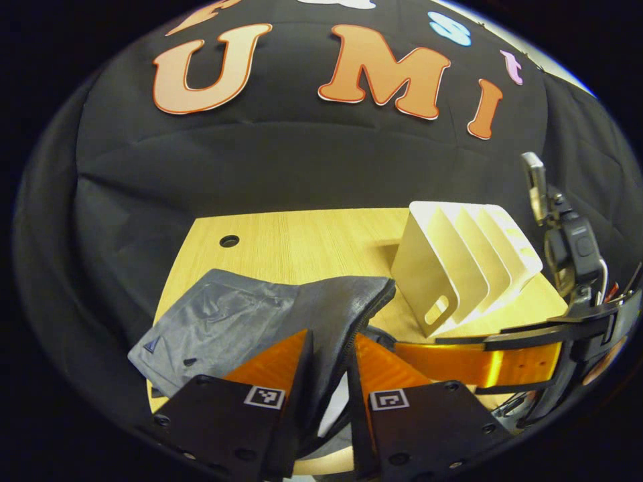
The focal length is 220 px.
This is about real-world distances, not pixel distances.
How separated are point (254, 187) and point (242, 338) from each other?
1.589ft

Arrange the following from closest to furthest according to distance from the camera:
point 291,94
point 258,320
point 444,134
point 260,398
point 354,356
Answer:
1. point 260,398
2. point 354,356
3. point 258,320
4. point 291,94
5. point 444,134

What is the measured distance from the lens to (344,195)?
2.288 feet

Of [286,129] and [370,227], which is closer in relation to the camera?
[286,129]

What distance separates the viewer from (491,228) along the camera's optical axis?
44.6 cm

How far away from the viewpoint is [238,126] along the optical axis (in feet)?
1.505

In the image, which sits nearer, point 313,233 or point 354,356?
point 354,356

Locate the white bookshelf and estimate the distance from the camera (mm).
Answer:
(465, 261), 331 mm

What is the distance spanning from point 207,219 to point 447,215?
711 mm

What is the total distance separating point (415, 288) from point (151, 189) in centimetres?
81.1

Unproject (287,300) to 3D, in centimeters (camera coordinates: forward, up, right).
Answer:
(36.8, -12.0, -6.3)

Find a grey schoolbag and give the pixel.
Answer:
(224,314)

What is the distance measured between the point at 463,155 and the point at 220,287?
903 mm

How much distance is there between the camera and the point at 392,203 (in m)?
0.759

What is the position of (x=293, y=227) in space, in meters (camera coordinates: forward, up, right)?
(0.644, 0.045, -0.084)

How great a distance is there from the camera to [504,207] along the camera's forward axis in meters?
0.897

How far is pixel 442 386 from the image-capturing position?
0.057 m

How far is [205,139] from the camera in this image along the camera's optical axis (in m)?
0.459

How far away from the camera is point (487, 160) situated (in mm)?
648

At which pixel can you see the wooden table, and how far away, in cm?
(305, 248), 57.2 cm
